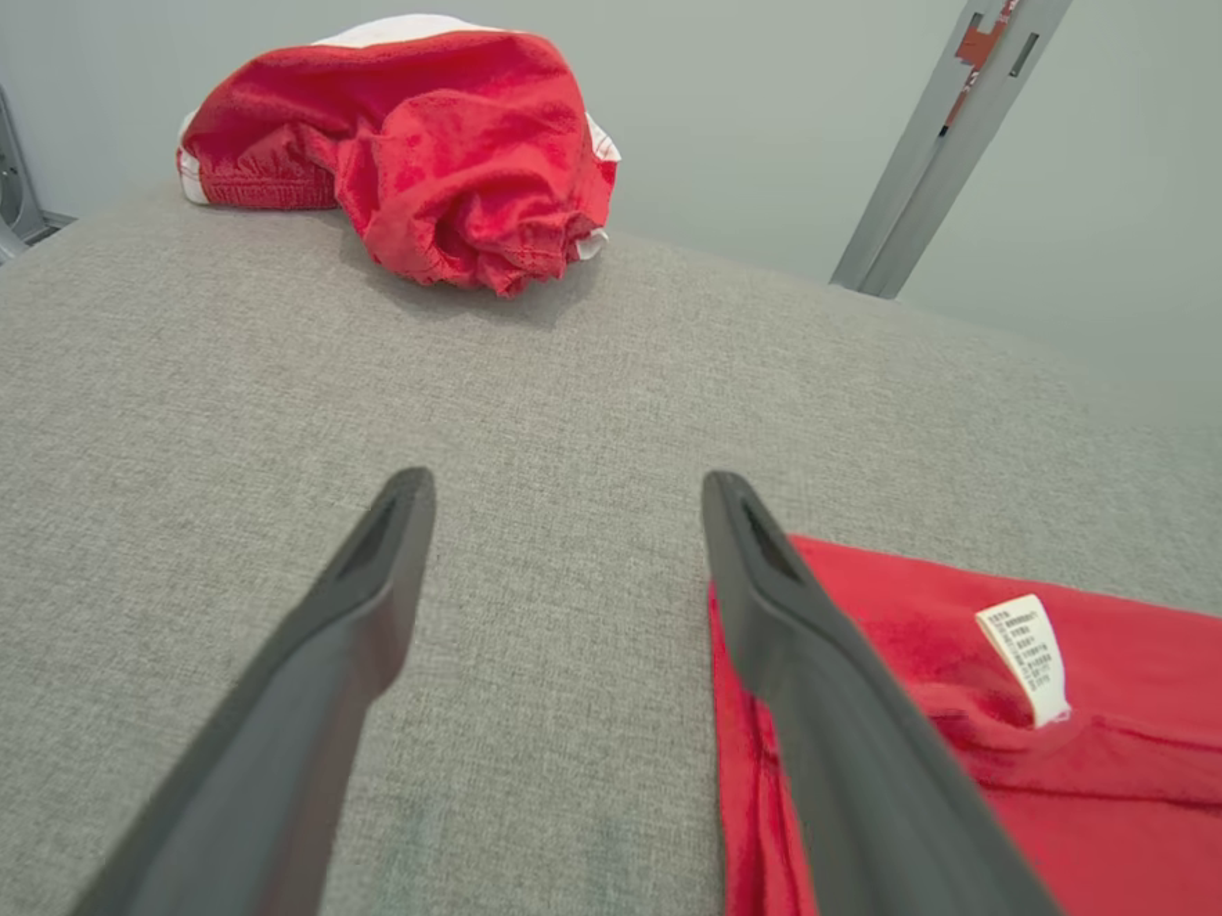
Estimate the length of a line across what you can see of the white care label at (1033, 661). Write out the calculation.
Actual span ≈ 3.2 cm
Edge pixels: (1005, 603), (1062, 719)
Span in the image = √((1062 − 1005)² + (719 − 603)²) = 129 px
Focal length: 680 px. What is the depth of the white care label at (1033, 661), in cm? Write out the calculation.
Depth = focal length × actual span ÷ span in the image = 680 × 3.2 ÷ 129 = 16.9 cm
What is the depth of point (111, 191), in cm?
78.9
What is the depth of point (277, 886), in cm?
5.9
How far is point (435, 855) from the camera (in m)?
0.161
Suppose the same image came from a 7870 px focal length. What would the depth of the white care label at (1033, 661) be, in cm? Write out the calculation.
Depth = focal length × actual span ÷ span in the image = 7870 × 3.2 ÷ 129 = 195.2 cm
